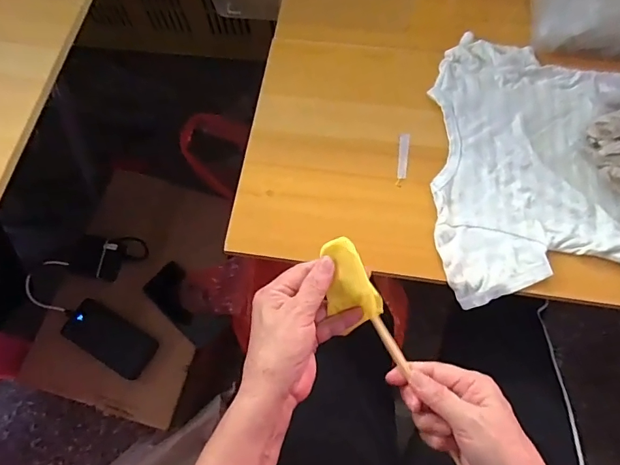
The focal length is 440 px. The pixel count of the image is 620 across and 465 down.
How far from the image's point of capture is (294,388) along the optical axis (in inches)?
13.17

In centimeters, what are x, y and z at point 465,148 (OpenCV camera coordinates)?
(17.9, -9.7, 50.2)

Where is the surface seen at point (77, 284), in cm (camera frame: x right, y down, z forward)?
(-41.8, 9.3, 78.1)

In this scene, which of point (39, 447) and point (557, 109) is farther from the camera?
point (39, 447)

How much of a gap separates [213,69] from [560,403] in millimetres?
917

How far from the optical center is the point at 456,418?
0.338m

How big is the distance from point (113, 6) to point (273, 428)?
3.577 feet

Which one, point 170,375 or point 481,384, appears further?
point 170,375

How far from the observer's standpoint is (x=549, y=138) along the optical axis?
1.653 ft

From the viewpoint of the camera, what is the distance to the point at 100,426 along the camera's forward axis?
880mm

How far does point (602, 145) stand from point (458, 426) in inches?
13.56

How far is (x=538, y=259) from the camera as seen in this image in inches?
17.47

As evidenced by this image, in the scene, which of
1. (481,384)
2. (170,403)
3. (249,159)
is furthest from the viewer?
(170,403)

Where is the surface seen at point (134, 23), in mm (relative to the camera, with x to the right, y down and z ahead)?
(-438, -522, 1089)

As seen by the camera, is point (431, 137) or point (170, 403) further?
point (170, 403)

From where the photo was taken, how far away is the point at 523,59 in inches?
21.11

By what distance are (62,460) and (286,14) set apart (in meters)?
0.926

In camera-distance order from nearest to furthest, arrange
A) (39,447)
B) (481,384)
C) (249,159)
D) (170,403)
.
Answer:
1. (481,384)
2. (249,159)
3. (170,403)
4. (39,447)

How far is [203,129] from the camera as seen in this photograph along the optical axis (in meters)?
0.854

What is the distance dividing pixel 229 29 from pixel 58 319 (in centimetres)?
76.7

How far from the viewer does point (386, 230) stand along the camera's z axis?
1.563 ft

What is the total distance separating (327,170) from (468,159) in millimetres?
161

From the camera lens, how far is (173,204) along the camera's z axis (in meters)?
0.885
